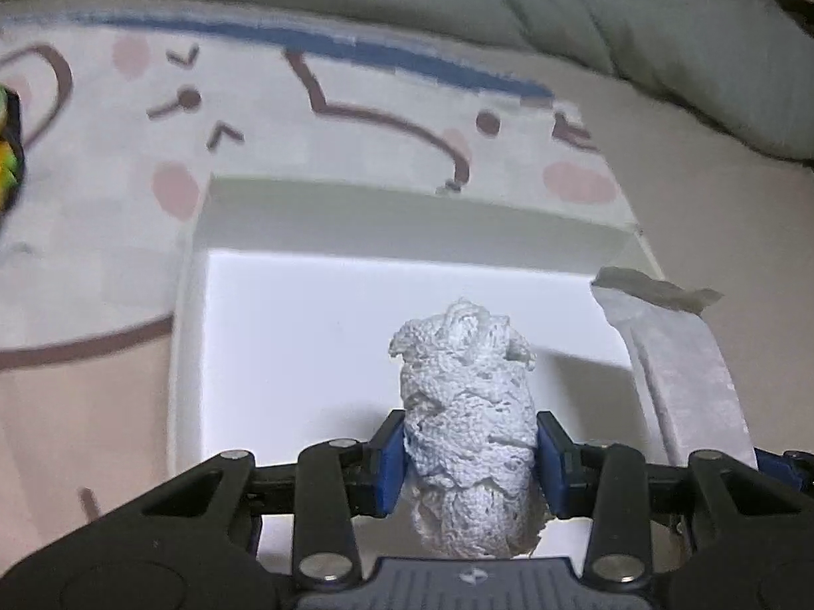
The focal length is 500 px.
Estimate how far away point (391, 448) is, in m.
0.118
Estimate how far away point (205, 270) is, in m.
0.222
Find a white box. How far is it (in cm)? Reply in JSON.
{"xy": [301, 279], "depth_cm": 25.3}
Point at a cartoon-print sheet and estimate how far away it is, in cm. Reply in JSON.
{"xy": [131, 120], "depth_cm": 25.3}
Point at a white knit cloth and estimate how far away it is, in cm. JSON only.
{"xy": [474, 492], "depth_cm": 12.1}
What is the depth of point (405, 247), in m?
0.282
